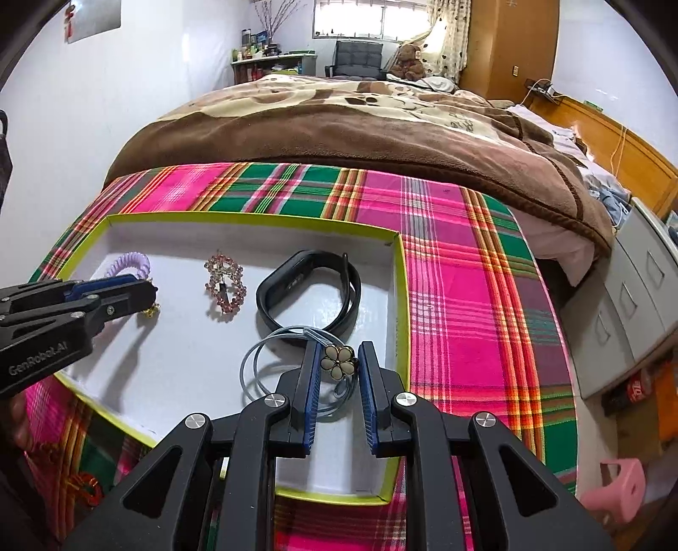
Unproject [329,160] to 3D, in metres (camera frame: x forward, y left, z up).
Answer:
(0.531, 0.017, 0.275)

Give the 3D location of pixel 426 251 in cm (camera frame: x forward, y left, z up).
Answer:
(19.9, -7.2, 2.6)

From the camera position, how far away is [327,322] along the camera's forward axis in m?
0.15

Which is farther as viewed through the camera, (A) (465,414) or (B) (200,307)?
(B) (200,307)

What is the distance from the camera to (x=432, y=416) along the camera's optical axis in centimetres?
6.6

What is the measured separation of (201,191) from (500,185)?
59.7 centimetres

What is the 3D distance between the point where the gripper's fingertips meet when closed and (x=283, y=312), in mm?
47

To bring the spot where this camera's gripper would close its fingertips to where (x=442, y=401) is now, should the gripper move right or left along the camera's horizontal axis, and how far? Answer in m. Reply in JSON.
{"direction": "right", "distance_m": 0.056}

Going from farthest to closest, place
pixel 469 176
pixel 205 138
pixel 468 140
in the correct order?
pixel 468 140 → pixel 205 138 → pixel 469 176

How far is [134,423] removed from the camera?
0.327 feet

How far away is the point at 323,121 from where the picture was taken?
582 millimetres

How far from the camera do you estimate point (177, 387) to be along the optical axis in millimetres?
120

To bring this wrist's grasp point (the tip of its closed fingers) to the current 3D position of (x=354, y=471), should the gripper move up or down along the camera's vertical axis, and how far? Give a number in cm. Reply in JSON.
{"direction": "down", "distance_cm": 5.2}

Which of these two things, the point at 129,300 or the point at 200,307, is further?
the point at 200,307

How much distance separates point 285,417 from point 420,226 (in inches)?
7.72

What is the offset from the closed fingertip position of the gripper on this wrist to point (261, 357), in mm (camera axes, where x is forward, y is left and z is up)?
(8, 43, -4)

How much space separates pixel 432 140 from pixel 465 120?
410 mm

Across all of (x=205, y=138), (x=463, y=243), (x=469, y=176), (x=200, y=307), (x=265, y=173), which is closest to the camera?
(x=200, y=307)

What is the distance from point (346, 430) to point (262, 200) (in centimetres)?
21.0

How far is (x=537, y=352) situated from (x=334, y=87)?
127.8cm

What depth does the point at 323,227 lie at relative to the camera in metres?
0.17

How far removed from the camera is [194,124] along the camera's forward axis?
0.58m

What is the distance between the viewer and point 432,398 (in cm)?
12.5

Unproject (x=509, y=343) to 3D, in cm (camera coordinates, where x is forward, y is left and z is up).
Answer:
(14.5, -11.6, -4.0)

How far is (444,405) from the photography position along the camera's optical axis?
0.12 m

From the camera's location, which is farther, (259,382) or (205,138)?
(205,138)

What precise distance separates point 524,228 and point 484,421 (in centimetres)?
66.5
